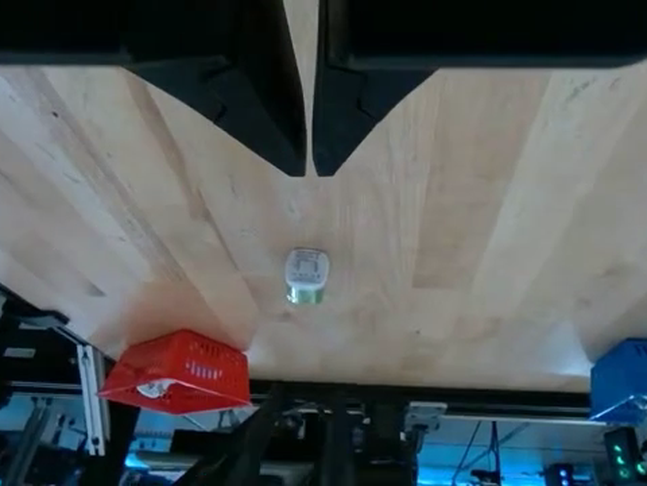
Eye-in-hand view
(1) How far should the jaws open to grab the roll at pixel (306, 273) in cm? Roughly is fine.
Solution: approx. 3 centimetres
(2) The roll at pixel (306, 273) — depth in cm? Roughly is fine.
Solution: approx. 31 centimetres
